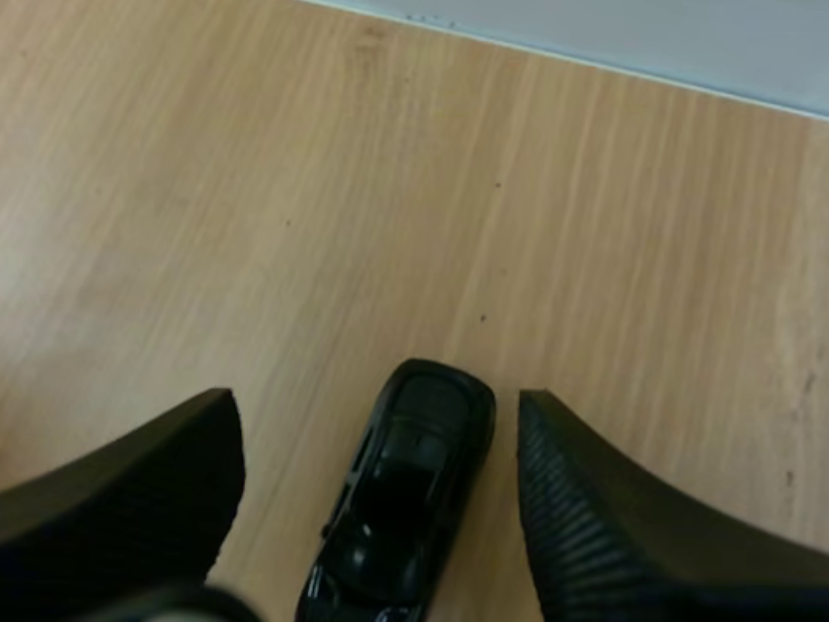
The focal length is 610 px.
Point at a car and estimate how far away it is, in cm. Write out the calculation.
Position in the image: (389, 534)
Edges: (345, 483), (459, 526)
Span in the image = sqrt((459 - 345)**2 + (526 - 483)**2) = 122 px
Actual span ~ 2.7 cm
Depth = focal length * actual span / span in the image = 610 * 2.7 / 122 = 13.5 cm
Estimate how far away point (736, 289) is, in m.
0.16
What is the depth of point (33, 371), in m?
0.17
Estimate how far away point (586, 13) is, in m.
0.16
